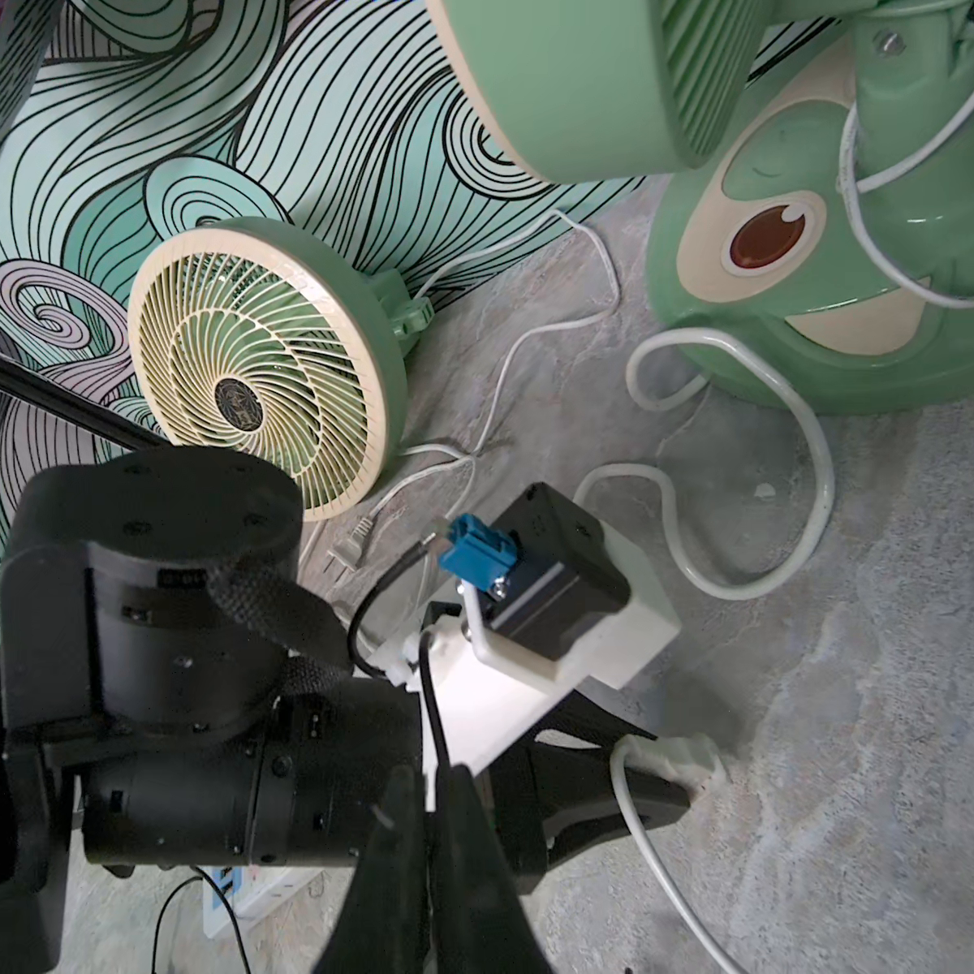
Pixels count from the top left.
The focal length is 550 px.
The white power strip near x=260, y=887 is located 34.4 centimetres from the end effector's fingertips.
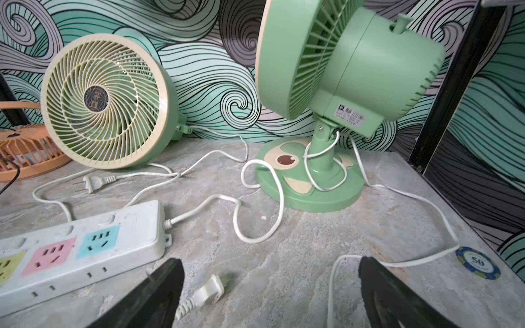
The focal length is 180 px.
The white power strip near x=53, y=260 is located 26.6 centimetres from the end effector's fingertips.
